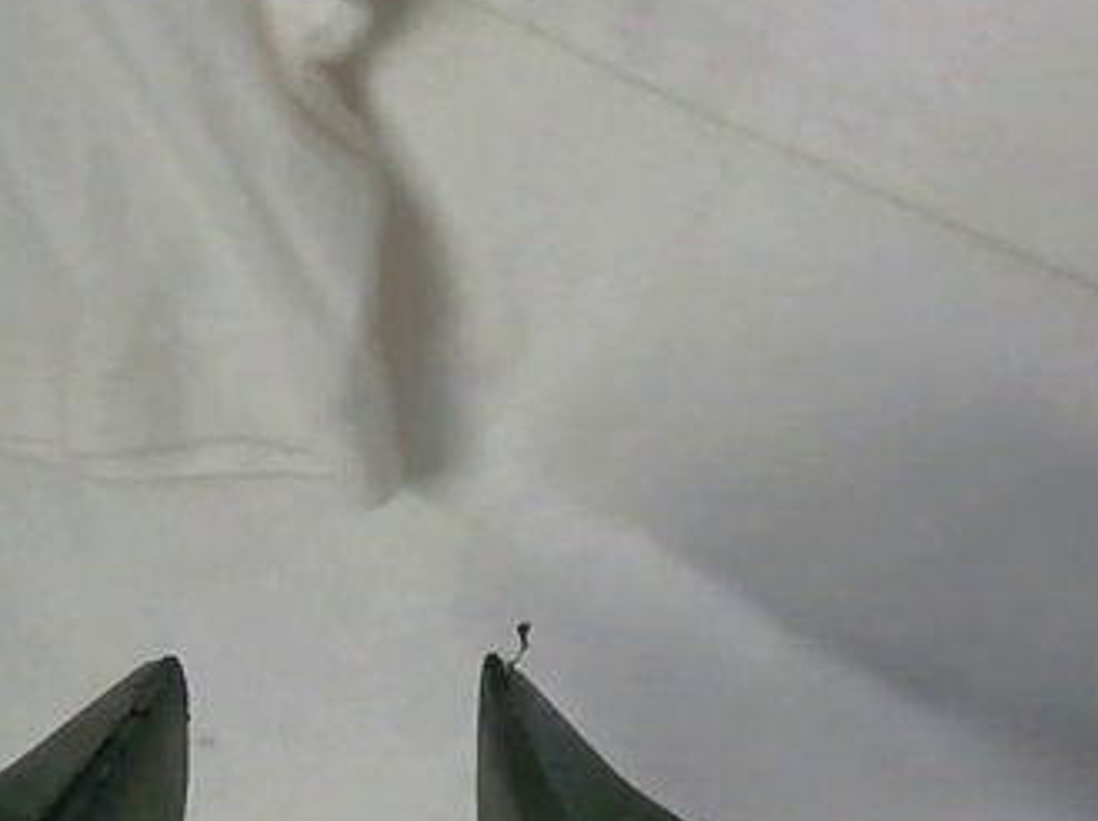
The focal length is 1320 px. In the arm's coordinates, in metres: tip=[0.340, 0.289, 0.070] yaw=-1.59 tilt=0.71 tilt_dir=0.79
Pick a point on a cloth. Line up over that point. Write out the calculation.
Cloth: at (25, 218)
Going straight down, the gripper lands at: (521, 545)
Offset right in the picture ≈ -0.092 m
Offset up in the picture ≈ 0.038 m
Picture right, in the arm's axes = (cos(yaw), sin(yaw)) = (cos(-1.59), sin(-1.59)) = (-0.019, -1.000)
Picture up, in the arm's axes = (-sin(yaw), cos(yaw)) = (1.000, -0.019)
Move = offset right × picture right + offset up × picture up = -0.092 × (-0.019, -1.000) + 0.038 × (1.000, -0.019) = (0.040, 0.091) m
New position = tip + move = (0.340, 0.289) + (0.040, 0.091) = (0.380, 0.380) m
Length of the move = √(0.040² + 0.091²) = 0.099 m
Lined up before moving (within 0.02 m)? 0.099 ≥ 0.02, so no
